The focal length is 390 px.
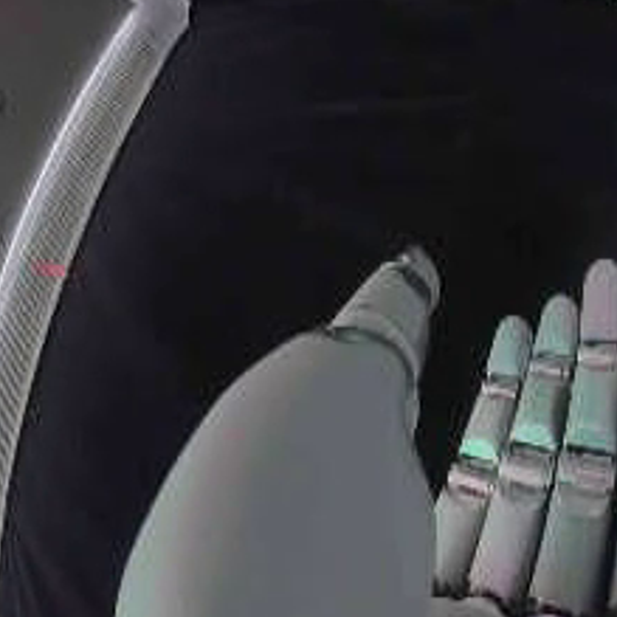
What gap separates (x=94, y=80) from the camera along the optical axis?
1.270 metres

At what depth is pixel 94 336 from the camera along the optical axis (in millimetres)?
952

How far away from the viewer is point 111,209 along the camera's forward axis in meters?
1.160

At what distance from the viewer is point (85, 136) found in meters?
1.224

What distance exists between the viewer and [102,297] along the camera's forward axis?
3.285 ft

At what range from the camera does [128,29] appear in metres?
1.412

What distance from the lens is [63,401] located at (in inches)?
35.47

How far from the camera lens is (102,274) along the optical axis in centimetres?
103.9

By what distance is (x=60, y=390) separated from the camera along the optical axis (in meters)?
0.920
